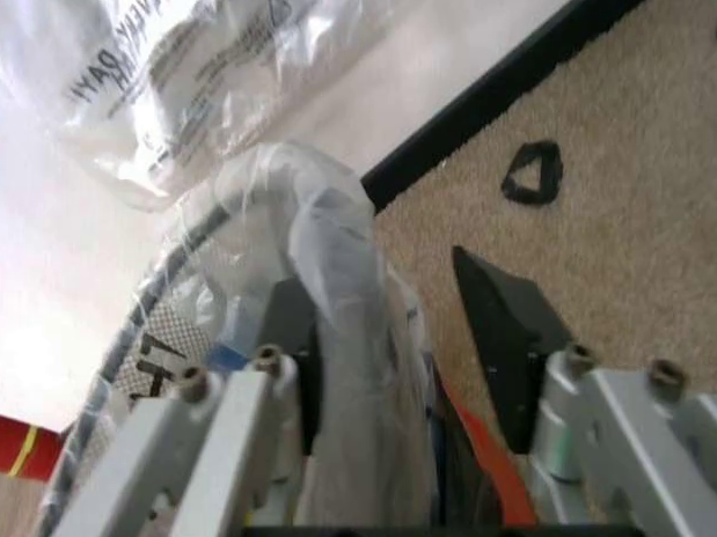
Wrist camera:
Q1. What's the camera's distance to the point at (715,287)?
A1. 0.288m.

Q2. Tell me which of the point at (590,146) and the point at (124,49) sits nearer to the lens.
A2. The point at (124,49).

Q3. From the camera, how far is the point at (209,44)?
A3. 0.311m.

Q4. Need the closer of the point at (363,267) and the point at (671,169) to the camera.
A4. The point at (363,267).

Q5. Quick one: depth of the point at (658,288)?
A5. 0.308m.

